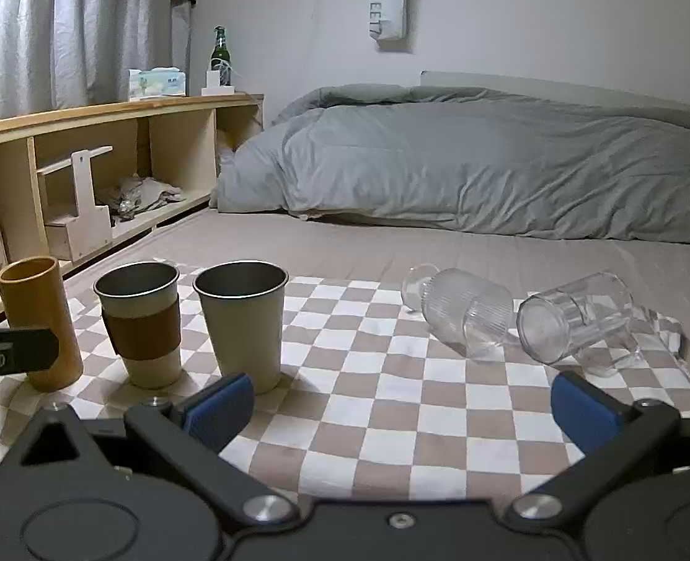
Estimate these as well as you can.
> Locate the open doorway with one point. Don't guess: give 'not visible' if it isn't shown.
not visible
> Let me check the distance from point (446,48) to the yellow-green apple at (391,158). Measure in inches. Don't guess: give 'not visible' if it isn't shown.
not visible
